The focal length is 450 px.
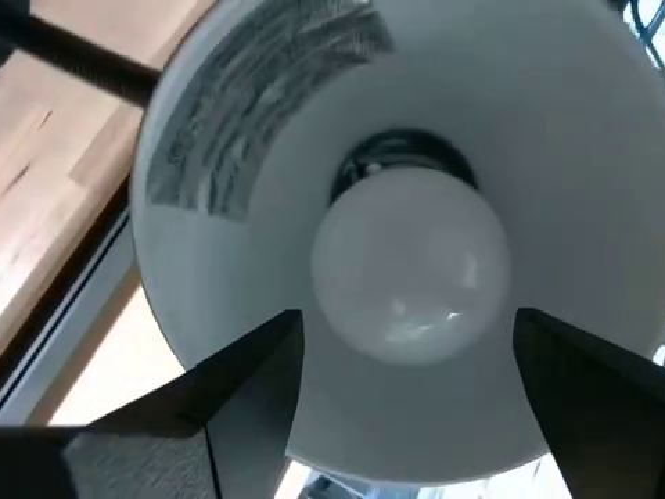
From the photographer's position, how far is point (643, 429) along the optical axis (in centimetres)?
6.0

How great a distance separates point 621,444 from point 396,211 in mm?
109

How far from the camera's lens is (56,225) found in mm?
401

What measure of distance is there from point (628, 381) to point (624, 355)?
0.012 metres

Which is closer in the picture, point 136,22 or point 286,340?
point 286,340

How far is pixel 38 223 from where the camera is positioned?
38.5 centimetres

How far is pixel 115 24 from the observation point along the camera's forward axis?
37.3cm

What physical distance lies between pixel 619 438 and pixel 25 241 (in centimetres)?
43.1

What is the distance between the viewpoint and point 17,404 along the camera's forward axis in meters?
0.434

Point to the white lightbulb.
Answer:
(413, 264)

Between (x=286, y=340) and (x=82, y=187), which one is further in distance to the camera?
(x=82, y=187)

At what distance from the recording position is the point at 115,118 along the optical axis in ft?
1.347

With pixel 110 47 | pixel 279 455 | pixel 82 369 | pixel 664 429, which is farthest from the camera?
pixel 82 369

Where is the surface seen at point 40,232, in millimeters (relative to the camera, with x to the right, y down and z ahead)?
(-241, -14, 391)

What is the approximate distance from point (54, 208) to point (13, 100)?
0.313 ft

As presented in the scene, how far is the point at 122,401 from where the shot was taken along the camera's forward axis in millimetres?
626

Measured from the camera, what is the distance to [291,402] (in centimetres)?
9.4

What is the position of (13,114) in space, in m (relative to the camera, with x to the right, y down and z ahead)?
(-0.223, -0.095, 0.333)
